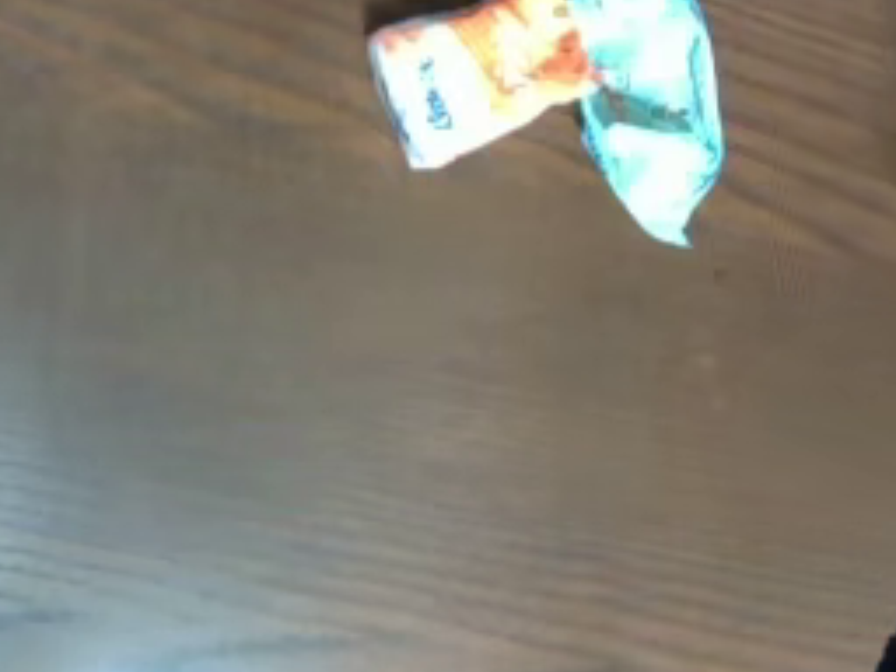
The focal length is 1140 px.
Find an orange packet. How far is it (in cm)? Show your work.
Position in the image: (481, 64)
Edges: (390, 105), (577, 35)
Apparent size = √((577 - 390)² + (105 - 35)²) = 200 px
Real size ≈ 7.1 cm
Depth = focal length × real size / apparent size = 1140 × 7.1 / 200 = 40.5 cm
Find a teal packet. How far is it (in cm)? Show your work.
Position in the image: (652, 103)
Edges: (596, 92), (713, 75)
Apparent size = √((713 - 596)² + (92 - 75)²) = 118 px
Real size ≈ 4.1 cm
Depth = focal length × real size / apparent size = 1140 × 4.1 / 118 = 39.6 cm
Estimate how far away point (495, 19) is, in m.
0.398
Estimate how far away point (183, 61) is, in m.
0.413
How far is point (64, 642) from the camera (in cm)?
40.8
